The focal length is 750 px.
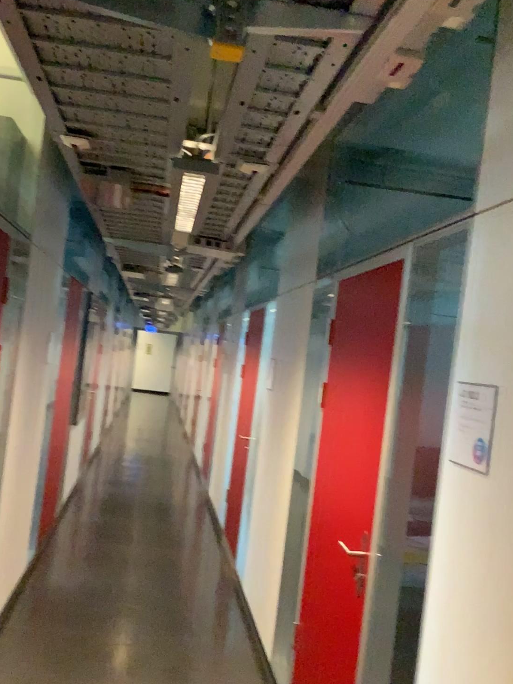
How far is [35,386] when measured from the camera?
4.63m

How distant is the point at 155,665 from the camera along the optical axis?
3895mm

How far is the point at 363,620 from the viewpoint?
249cm

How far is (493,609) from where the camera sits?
1.63 m

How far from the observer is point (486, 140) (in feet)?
6.09

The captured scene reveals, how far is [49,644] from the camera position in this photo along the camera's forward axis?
3.99 meters

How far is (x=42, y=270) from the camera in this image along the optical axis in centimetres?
431

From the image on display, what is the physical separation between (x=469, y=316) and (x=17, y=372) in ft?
9.86

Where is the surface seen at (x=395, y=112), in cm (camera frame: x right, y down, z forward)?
(75, -125, 412)

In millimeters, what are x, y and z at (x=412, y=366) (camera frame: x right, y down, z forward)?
(523, 81, 2530)

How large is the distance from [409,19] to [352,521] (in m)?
1.85

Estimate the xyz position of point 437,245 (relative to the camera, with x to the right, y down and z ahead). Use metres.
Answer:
(0.54, -0.29, 2.25)

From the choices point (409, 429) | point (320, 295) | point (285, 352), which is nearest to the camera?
point (409, 429)

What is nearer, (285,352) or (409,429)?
(409,429)

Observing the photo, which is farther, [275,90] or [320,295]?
[320,295]

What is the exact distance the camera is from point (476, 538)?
1769mm

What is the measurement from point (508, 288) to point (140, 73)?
99 cm

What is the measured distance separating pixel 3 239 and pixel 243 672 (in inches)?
100

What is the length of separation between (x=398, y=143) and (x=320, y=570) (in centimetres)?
242

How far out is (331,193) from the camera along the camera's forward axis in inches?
169

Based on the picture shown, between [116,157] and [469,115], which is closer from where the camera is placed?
[116,157]

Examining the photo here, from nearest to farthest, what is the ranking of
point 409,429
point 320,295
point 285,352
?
point 409,429, point 320,295, point 285,352

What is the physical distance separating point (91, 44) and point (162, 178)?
1265mm
